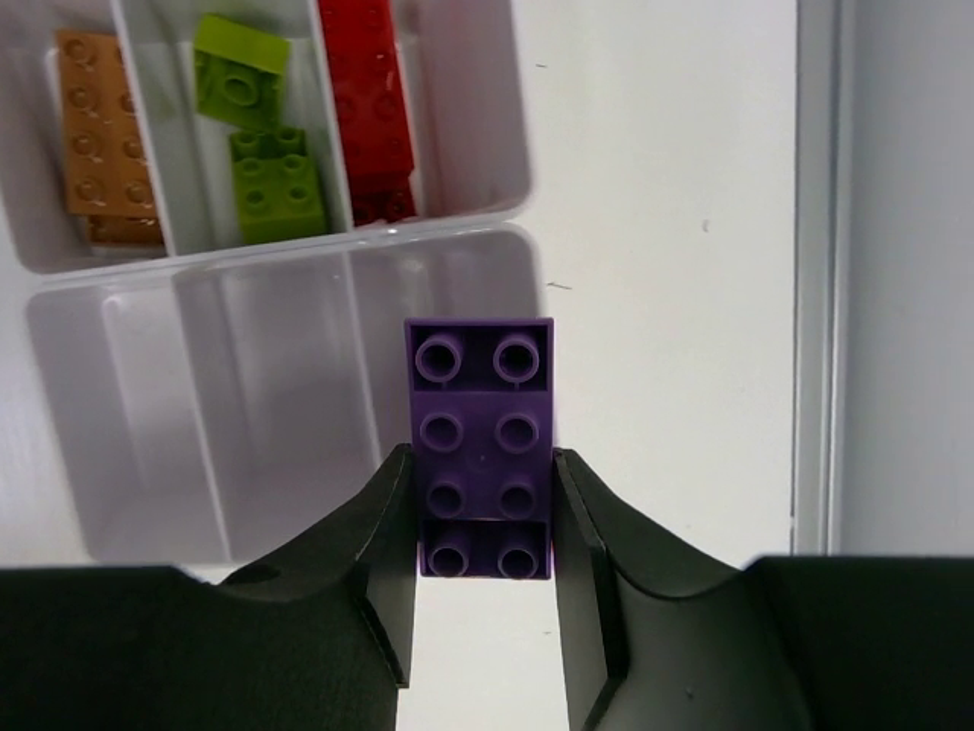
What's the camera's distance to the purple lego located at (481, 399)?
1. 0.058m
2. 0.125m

2. 0.125m

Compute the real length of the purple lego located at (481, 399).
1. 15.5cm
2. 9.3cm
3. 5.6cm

3. 5.6cm

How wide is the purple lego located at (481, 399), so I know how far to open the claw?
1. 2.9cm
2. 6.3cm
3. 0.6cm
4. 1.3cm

1. 2.9cm

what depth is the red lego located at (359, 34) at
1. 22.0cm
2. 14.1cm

1. 22.0cm

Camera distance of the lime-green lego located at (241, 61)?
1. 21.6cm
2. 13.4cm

1. 21.6cm

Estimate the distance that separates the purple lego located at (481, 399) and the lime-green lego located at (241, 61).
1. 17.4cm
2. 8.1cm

1. 17.4cm

